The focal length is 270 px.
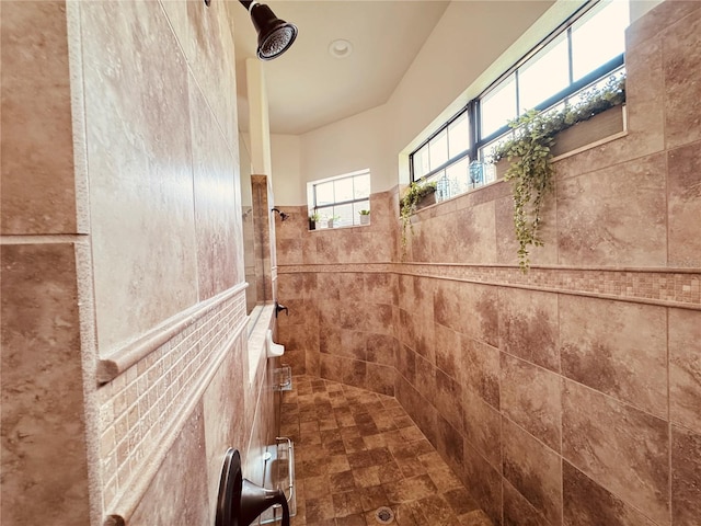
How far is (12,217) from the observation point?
0.21 meters

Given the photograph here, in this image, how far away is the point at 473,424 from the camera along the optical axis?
173 centimetres

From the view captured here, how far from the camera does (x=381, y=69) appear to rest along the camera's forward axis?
2434 millimetres

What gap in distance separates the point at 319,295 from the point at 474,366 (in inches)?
82.6

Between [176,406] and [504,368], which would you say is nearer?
[176,406]

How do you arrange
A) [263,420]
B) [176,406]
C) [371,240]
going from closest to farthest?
[176,406] < [263,420] < [371,240]

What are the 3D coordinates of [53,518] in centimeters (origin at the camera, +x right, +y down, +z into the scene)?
(-23, 20, 21)

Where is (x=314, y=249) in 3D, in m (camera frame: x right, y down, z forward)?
(-0.45, -0.17, 3.47)

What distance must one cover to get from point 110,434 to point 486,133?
2.24 m

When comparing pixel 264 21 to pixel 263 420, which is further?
pixel 263 420

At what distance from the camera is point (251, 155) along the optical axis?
2.33 metres

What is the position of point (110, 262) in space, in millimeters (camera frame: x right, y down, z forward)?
(-232, -1, 262)

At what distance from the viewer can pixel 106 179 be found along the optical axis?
0.87 ft

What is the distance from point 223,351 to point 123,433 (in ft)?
1.33

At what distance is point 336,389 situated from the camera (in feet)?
10.4

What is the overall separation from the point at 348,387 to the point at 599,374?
2594mm

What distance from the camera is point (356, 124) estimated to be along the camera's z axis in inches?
124

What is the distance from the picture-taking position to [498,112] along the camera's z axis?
1.75 metres

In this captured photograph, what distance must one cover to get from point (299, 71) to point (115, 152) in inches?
105

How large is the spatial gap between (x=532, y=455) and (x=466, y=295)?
0.87 meters

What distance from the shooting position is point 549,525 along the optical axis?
125 cm

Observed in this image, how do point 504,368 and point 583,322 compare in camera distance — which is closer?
point 583,322

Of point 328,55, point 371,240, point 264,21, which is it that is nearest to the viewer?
point 264,21
